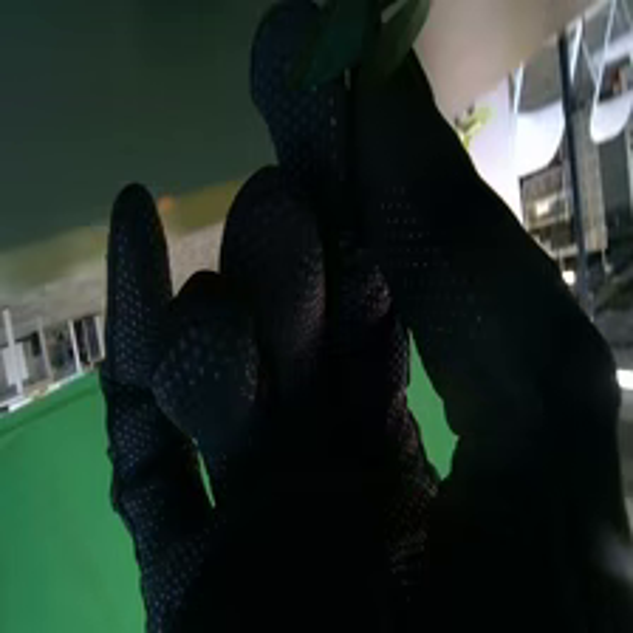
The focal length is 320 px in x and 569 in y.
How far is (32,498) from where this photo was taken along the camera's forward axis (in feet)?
2.473

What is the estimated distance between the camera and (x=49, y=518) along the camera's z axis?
76.9 centimetres

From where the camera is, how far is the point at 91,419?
2.647 feet

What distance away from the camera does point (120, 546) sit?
0.828m

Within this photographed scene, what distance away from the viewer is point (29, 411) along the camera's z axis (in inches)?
29.68

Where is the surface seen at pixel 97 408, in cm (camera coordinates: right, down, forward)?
(-56.8, 13.6, 81.1)

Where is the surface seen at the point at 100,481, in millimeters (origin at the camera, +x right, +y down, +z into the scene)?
(-561, 242, 811)

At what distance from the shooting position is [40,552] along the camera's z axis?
762 mm

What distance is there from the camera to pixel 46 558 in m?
0.766

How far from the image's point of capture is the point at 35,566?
2.483 feet

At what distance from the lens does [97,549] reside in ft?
2.650
